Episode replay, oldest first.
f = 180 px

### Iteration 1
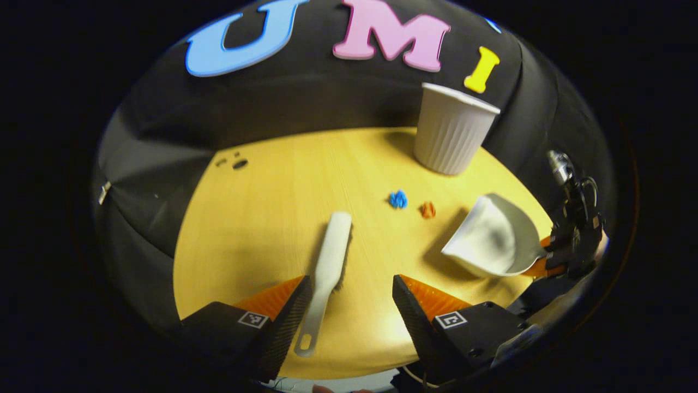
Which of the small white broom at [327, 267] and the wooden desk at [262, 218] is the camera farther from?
the wooden desk
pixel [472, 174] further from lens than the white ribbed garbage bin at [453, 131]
yep
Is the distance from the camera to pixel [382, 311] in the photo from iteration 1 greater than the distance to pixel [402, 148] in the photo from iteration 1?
nope
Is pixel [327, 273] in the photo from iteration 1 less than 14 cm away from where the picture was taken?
nope

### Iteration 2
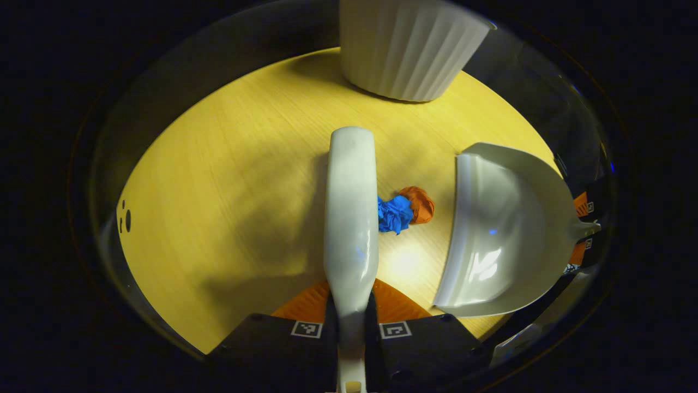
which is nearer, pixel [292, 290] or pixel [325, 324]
pixel [325, 324]
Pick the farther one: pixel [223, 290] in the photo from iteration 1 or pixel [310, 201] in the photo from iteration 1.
pixel [310, 201] in the photo from iteration 1

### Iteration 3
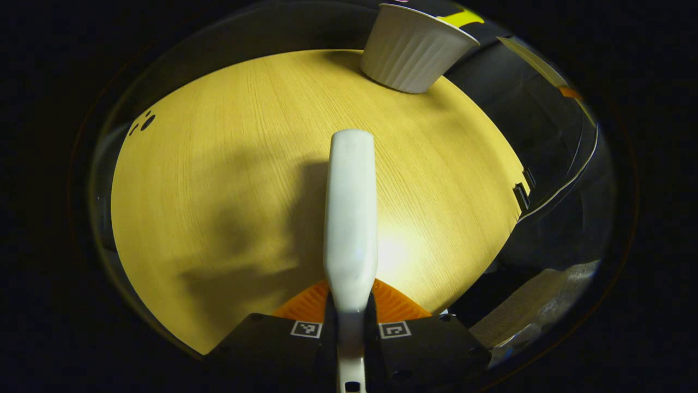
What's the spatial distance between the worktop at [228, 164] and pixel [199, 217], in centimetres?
7.9 cm
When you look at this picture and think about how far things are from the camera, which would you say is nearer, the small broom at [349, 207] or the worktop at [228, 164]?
the small broom
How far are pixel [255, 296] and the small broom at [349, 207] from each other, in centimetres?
15.4 cm
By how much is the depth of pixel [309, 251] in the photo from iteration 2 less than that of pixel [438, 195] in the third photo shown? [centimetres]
5.4 cm
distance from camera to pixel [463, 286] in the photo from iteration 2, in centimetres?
14.3 cm
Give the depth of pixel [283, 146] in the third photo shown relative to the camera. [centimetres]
18.5 cm
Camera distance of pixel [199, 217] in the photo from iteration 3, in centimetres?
14.4 cm
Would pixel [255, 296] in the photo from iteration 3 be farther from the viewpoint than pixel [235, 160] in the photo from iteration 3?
nope
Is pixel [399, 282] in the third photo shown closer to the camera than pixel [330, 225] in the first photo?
yep
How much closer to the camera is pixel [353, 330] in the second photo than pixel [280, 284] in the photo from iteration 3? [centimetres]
6.6 cm
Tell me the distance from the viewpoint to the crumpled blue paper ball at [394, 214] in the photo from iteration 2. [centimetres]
14.4 cm
